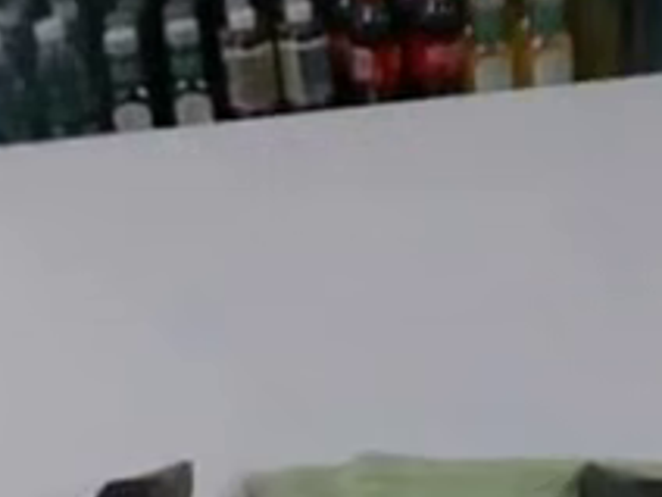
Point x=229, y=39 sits 121.9 cm from the camera.
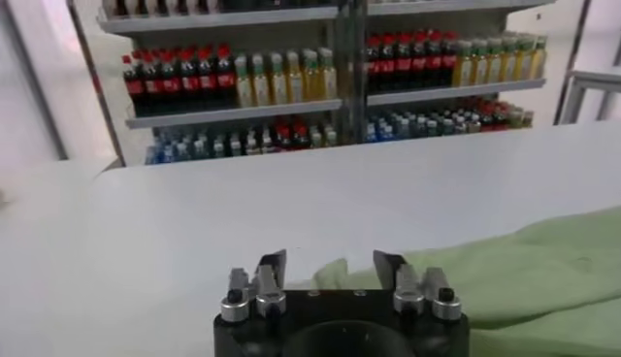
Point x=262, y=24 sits 148.8 cm from the camera.
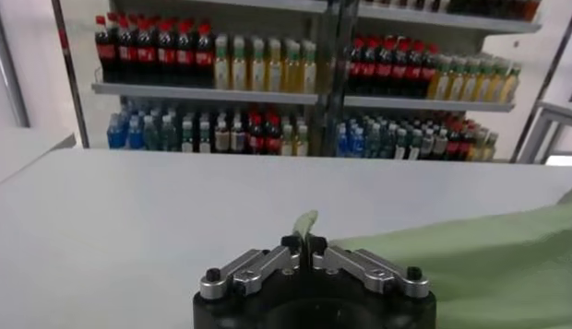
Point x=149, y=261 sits 29.2 cm from the camera.
